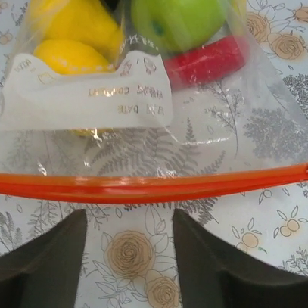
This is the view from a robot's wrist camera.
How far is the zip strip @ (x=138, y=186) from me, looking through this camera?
17.9 centimeters.
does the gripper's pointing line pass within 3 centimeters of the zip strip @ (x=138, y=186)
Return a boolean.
True
